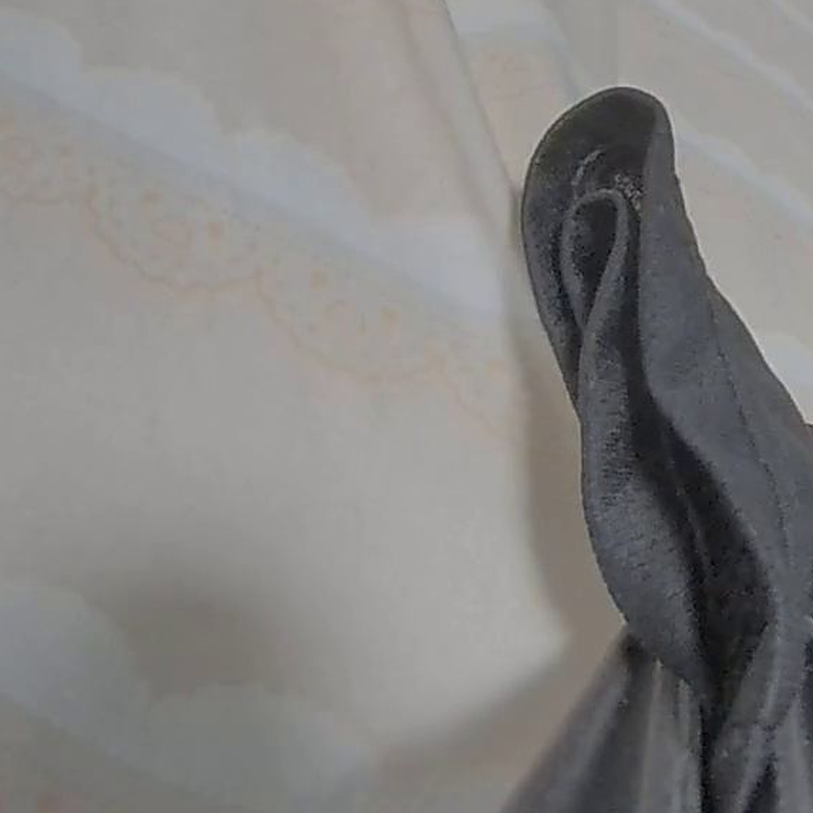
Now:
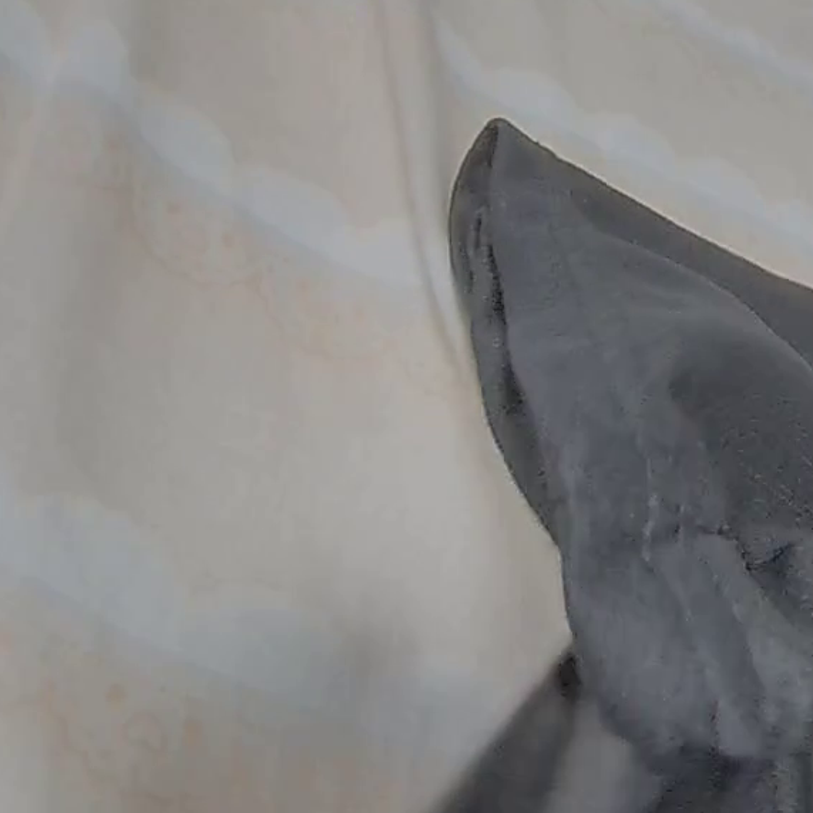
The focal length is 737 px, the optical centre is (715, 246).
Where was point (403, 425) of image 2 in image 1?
[176, 469]
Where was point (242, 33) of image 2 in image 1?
[61, 30]
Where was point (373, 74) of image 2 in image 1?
[190, 85]
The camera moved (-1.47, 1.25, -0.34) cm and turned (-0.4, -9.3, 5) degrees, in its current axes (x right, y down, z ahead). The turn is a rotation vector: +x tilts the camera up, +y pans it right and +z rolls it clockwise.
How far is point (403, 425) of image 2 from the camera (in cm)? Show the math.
Match in image 1: (176, 469)
Lens distortion: too large to triangulate
Depth by eye: about 12.1 cm
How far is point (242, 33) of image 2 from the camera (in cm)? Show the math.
Match in image 1: (61, 30)
Lens distortion: too large to triangulate
Depth by eye: about 14.7 cm
